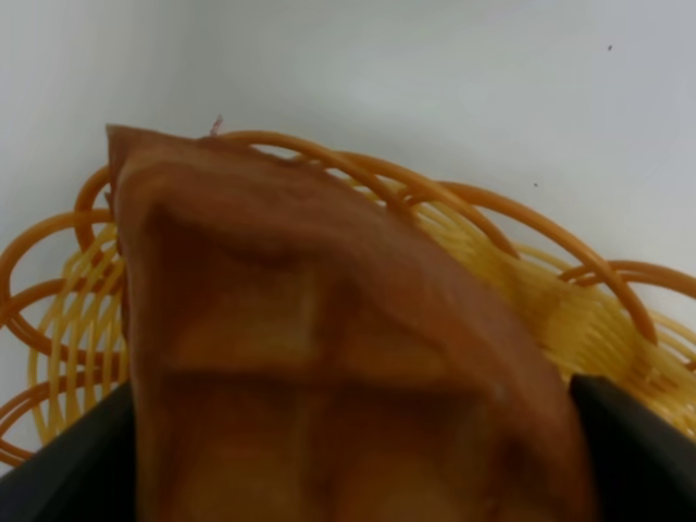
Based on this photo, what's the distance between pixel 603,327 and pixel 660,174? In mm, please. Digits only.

50

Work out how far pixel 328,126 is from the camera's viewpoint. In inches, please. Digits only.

7.1

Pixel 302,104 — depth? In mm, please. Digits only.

183

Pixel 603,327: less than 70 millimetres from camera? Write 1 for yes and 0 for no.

0

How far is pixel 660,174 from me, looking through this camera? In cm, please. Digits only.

16.6

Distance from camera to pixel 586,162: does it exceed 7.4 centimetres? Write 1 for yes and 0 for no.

1

